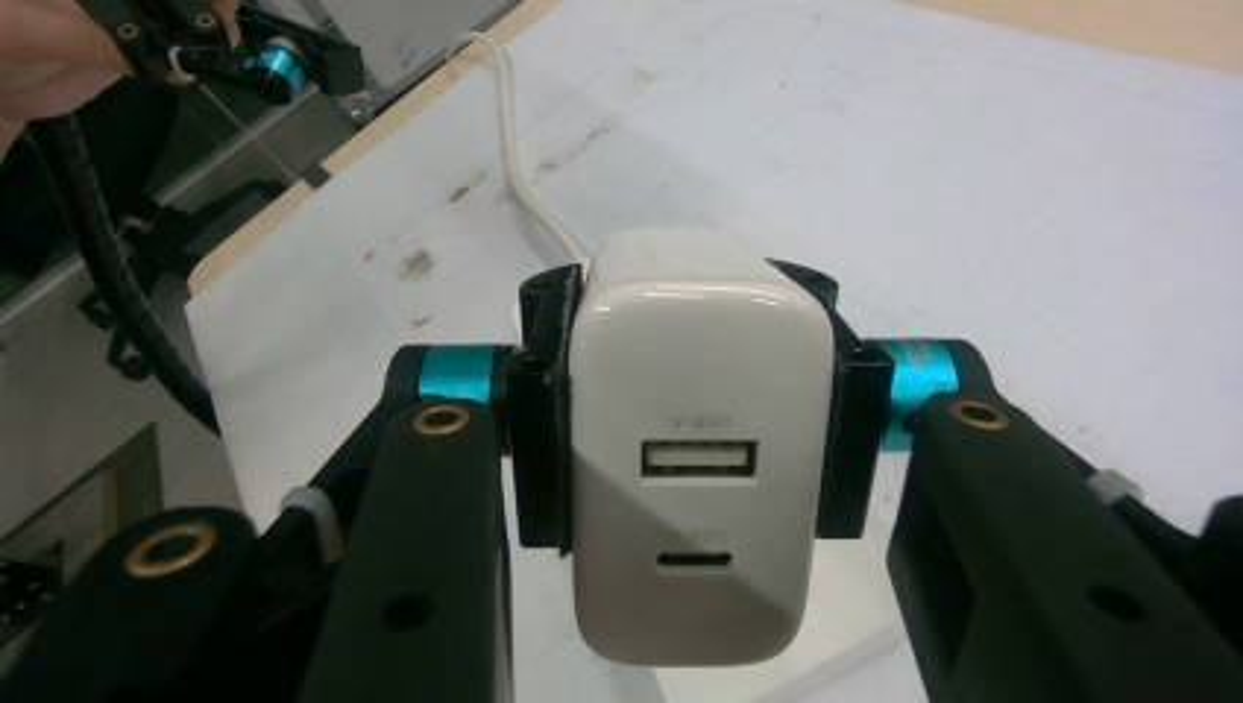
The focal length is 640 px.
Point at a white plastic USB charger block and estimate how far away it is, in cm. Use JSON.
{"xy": [702, 341], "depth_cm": 8.0}
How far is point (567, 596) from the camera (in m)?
0.268
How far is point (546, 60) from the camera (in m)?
0.520
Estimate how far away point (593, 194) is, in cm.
40.5
